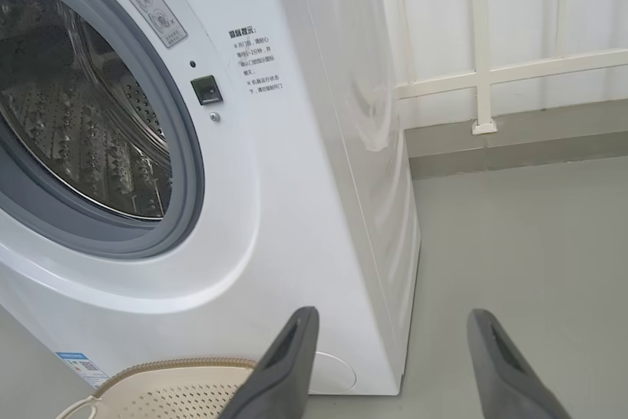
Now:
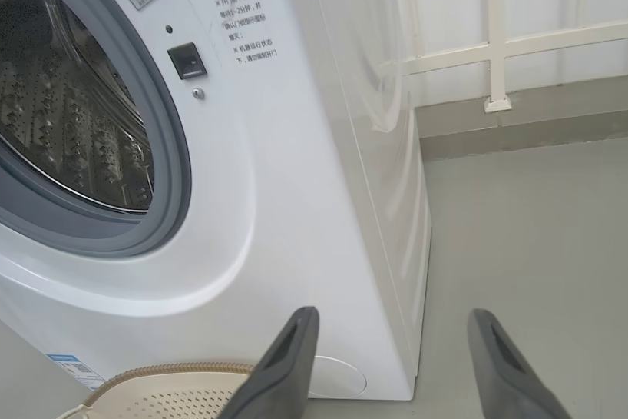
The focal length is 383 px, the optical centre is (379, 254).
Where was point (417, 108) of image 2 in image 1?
[407, 130]
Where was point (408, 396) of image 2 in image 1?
[394, 391]
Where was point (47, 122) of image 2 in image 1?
[65, 137]
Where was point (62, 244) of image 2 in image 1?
[81, 247]
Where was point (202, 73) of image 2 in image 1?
[219, 100]
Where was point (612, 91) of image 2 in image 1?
[591, 115]
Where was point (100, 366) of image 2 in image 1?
[106, 364]
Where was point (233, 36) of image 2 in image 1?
[246, 72]
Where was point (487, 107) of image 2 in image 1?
[474, 129]
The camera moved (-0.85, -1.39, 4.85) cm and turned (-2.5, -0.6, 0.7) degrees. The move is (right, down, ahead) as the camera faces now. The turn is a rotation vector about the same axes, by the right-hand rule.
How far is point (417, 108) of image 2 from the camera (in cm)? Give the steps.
Match in image 1: (407, 130)
Lens distortion: small
Without the rotation = (407, 130) rotated by (2.5, 0.6, -0.7) degrees = (410, 111)
Disparity in x = 410 − 417 = -7 px, too small to triangulate
Estimated depth ≈ 110.8 cm
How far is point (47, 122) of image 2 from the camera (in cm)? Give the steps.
Match in image 1: (65, 137)
Lens distortion: too large to triangulate
Estimated depth ≈ 46.2 cm
